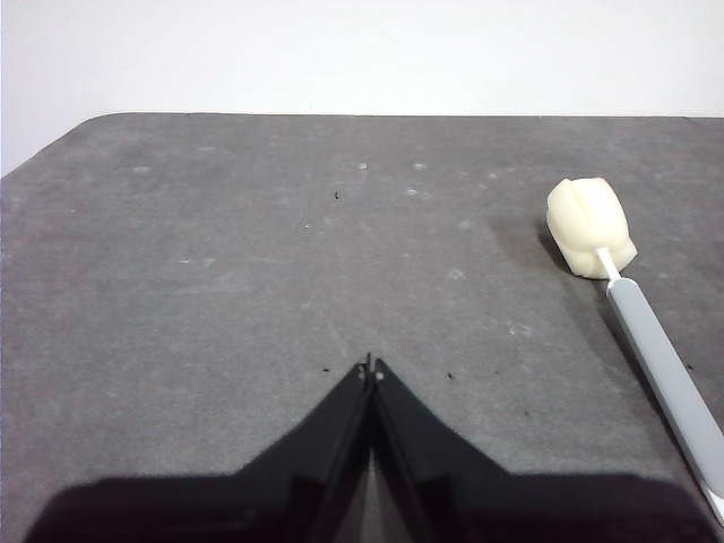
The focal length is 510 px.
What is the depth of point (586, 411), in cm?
27.7
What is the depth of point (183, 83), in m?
0.69
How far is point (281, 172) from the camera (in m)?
0.55
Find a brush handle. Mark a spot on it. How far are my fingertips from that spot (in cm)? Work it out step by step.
Where the fingertips would meet: pixel (370, 375), depth ≈ 13.3 cm
Brush handle: pixel (690, 417), depth ≈ 25.6 cm
Ahead = object depth - fingertip depth = 25.6 - 13.3 = 12.3 cm
Right of the fingertips ≈ 15.9 cm
Down from the fingertips ≈ 4.6 cm
Distance = √(ahead² + right² + down²) = √(12.3² + 15.9² + 4.6²) = 20.6 cm
